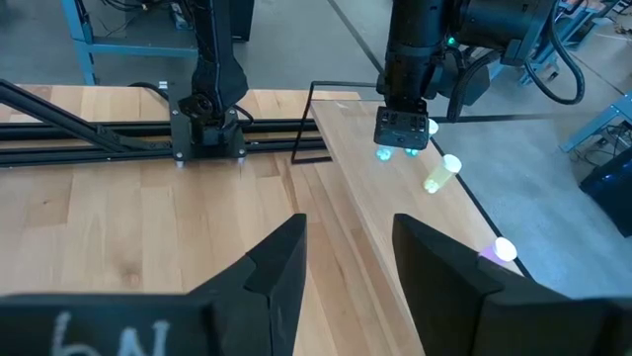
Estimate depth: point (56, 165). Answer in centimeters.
49.3 cm
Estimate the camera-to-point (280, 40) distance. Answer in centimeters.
270.3 cm
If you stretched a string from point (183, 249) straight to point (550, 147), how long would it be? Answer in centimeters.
331.9 cm
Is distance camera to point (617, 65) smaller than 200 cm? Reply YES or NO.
NO
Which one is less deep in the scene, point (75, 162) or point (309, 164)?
point (75, 162)
